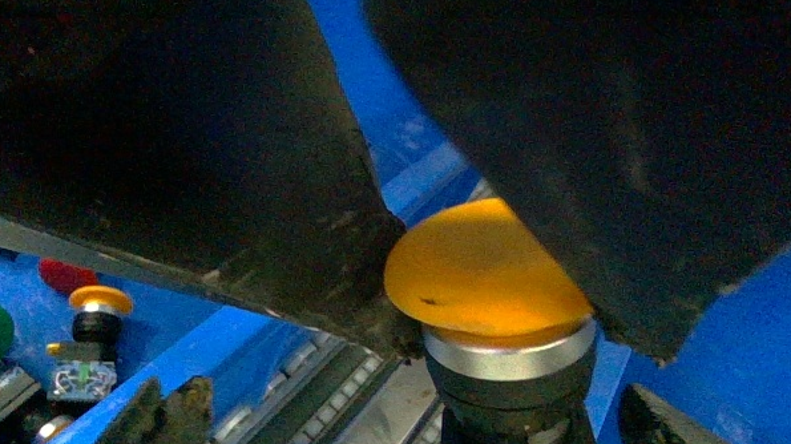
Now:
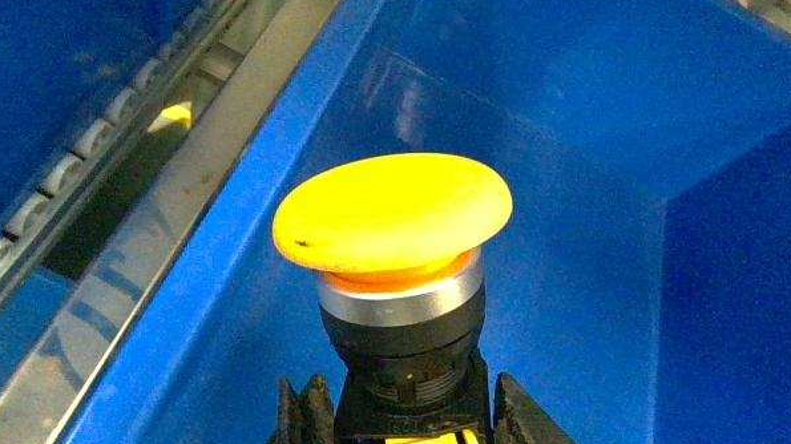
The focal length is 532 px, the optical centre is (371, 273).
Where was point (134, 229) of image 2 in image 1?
[361, 429]
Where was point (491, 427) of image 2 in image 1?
on the gripper
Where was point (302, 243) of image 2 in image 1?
moved
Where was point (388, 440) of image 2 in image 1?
moved
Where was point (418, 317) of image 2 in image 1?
moved
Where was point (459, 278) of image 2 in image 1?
moved
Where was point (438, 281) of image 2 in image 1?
moved
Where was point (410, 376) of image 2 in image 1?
moved
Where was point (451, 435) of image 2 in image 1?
moved
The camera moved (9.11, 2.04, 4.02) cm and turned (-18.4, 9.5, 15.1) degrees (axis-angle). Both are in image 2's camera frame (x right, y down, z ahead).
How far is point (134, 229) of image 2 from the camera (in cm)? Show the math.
Match in image 1: (361, 429)
Lens distortion: small
With the camera's turn undone = (361, 429) rotated by (18.4, -9.5, -15.1) degrees = (292, 265)
Shift in x = 292 − 134 = 158 px
Pixels from centre = 292 − 371 = -79 px
Depth = (focal length × move right − pixels from centre × move ahead) / shift = (532 × 9.11 − (-79) × 4.02) / 158 = (4846.52 − (-317.58)) / 158 = 5164.1 / 158 = 32.7 cm
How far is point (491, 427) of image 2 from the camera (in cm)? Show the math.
Match in image 1: it moves with the camera, so can't triangulate
Estimated depth ≈ 9.3 cm
